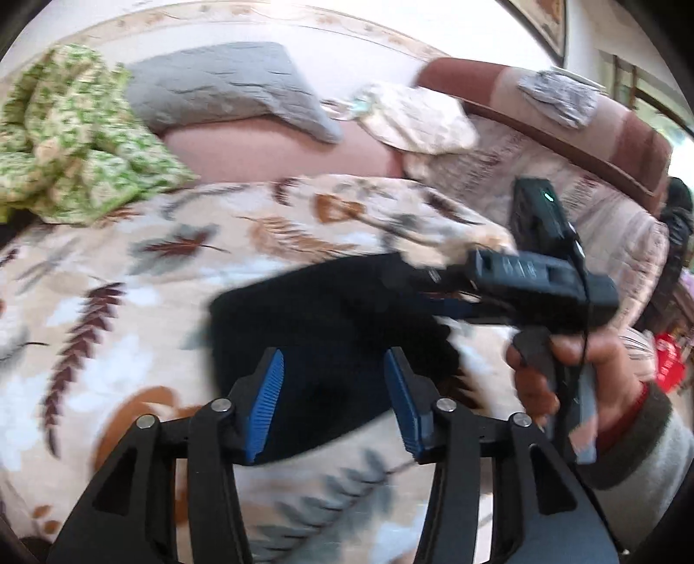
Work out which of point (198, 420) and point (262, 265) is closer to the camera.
point (198, 420)
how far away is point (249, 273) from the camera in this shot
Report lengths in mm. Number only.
324
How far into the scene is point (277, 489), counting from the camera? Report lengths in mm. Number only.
143
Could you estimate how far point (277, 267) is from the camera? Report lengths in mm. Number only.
347
